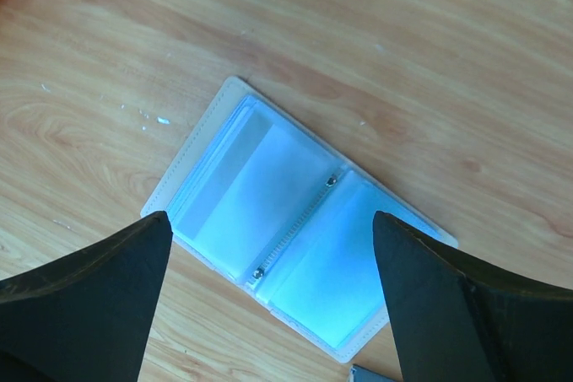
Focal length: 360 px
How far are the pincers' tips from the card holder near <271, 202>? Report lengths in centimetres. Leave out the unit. 6.1
